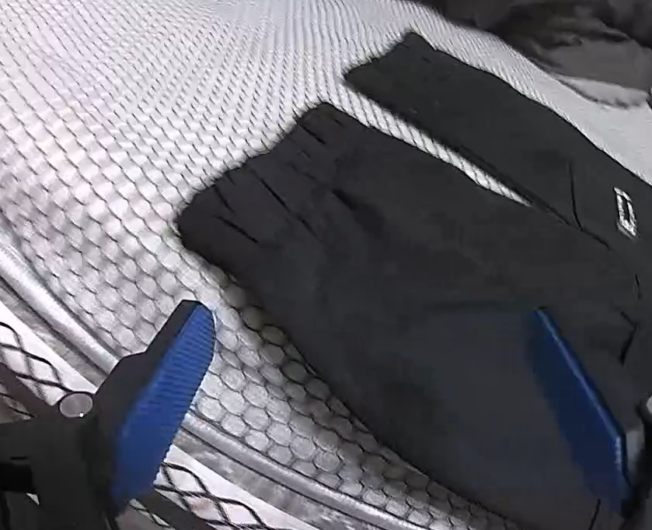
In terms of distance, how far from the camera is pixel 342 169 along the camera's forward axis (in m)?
0.258

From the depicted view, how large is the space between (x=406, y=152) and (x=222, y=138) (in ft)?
0.360

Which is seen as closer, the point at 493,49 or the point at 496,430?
the point at 496,430

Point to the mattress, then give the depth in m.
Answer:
[59,95], 0.230 m

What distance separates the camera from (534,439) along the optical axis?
17.8 cm

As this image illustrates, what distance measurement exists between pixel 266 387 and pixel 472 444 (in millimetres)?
83

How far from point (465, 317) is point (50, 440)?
0.591 ft

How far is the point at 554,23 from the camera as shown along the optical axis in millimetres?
598

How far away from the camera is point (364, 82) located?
0.357 m

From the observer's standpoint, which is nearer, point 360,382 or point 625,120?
point 360,382

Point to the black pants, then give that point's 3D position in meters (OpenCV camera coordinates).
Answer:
(463, 282), at (0.066, 0.009, 0.227)

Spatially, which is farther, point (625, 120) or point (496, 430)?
point (625, 120)

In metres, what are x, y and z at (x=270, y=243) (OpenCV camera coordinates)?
(-0.025, -0.009, 0.213)

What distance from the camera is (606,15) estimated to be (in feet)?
1.965

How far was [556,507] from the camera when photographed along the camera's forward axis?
0.165 m

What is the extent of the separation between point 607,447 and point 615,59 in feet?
2.619

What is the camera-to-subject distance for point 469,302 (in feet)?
0.719

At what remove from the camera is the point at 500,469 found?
17.1 centimetres

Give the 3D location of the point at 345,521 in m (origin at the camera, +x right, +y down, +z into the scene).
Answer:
(0.005, 0.097, 0.163)
